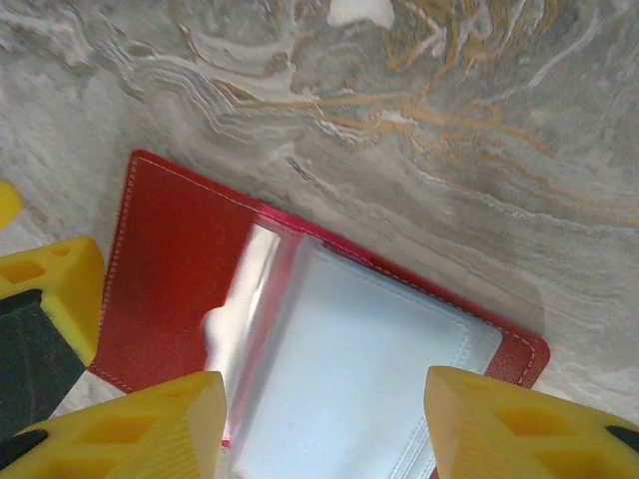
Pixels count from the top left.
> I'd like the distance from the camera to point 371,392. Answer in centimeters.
In this image, the depth of point 371,392 is roughly 12.9 centimetres.
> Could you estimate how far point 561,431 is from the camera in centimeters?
Seen from the camera, point 561,431 lies at a depth of 6.5 centimetres.
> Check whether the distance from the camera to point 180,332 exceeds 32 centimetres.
No
